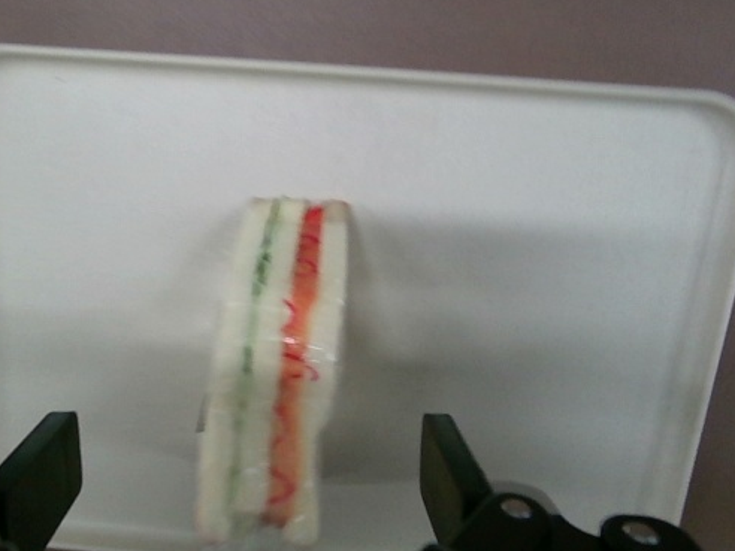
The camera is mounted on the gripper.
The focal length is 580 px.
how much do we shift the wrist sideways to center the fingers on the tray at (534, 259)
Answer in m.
right by 0.13 m

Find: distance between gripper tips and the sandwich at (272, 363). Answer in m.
0.06 m

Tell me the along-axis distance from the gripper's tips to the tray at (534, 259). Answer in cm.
12 cm

